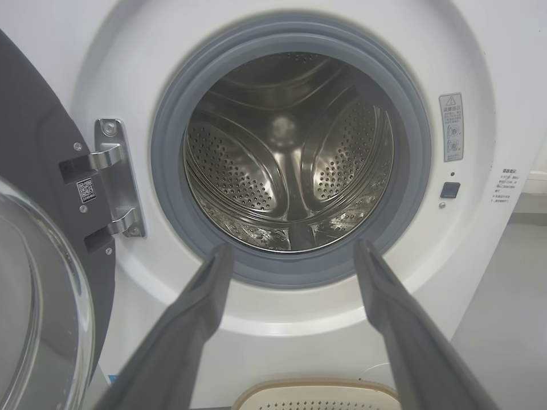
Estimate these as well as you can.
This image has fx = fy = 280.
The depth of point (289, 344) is 44.2 centimeters.
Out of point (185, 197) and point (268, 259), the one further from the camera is point (268, 259).
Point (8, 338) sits 22.2 centimeters from the camera.
